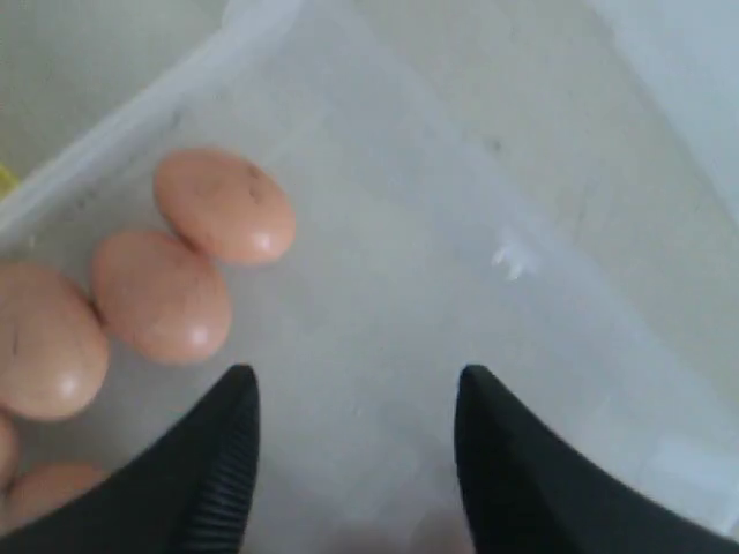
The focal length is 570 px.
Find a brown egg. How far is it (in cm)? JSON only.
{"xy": [219, 201], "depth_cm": 20.8}
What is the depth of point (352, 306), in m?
0.275
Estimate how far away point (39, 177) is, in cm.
23.0
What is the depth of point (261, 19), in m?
0.275
